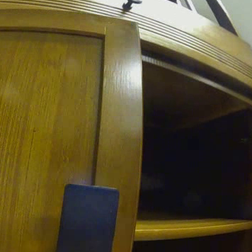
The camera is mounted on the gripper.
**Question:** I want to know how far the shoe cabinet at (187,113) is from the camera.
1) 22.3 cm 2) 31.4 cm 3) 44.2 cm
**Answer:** 3

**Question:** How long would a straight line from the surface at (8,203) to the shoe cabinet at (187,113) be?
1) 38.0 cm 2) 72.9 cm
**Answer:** 1

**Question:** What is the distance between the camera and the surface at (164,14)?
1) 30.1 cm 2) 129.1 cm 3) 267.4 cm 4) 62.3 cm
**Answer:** 1

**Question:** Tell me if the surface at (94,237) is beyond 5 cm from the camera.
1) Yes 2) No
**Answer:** 1

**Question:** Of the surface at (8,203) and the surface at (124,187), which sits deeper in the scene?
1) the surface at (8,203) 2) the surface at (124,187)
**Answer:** 2

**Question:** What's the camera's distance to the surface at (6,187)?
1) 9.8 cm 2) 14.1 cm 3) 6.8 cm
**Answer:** 2

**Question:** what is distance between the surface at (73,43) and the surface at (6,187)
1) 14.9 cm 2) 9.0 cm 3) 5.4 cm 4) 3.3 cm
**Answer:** 1

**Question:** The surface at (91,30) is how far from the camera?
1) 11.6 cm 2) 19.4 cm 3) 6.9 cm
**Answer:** 2

